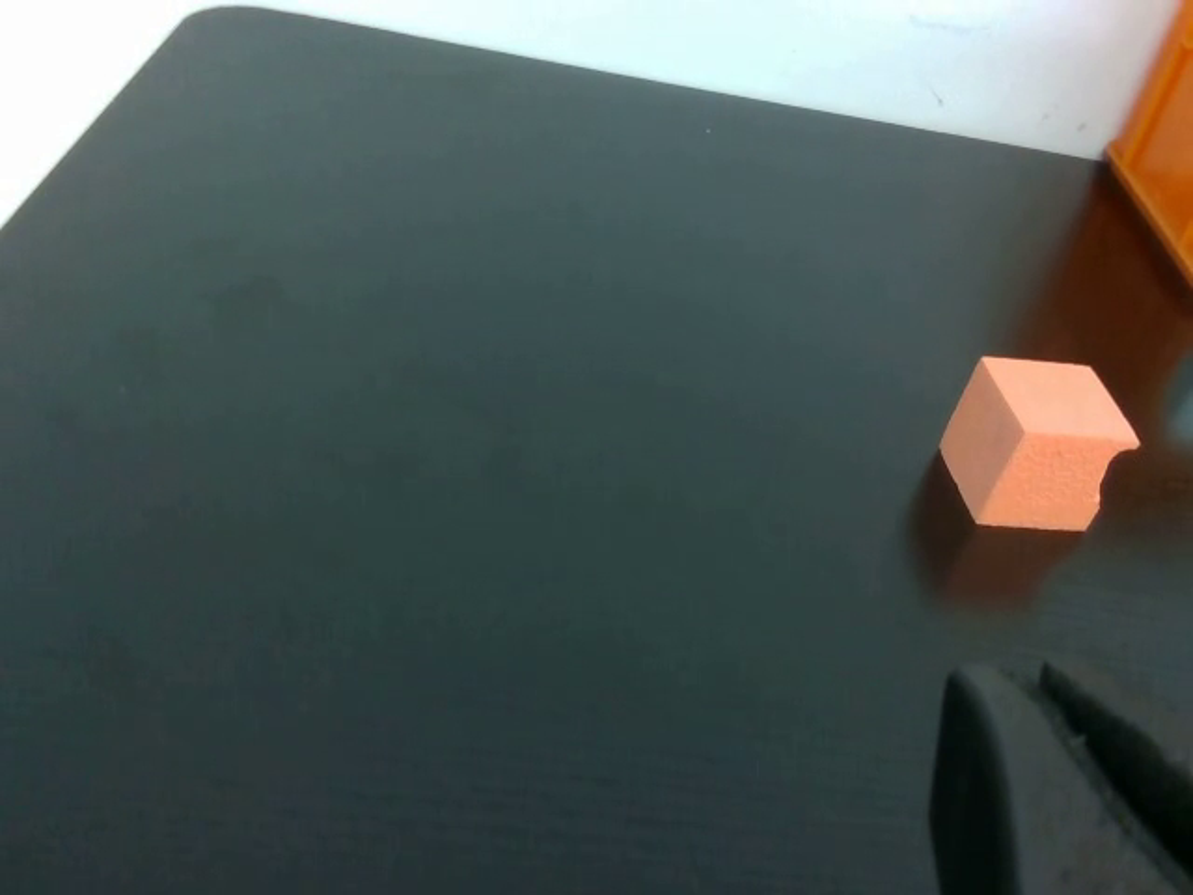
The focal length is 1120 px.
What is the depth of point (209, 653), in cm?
26.2
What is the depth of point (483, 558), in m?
0.30
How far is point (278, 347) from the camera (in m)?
0.36
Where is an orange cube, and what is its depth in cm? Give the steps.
Position in the image: (1037, 446)
Edges: (942, 436), (1118, 454)
Apparent size = √((1118 - 942)² + (454 - 436)²) = 177 px
True size ≈ 5.1 cm
Depth = focal length × true size / apparent size = 1120 × 5.1 / 177 = 32.3 cm
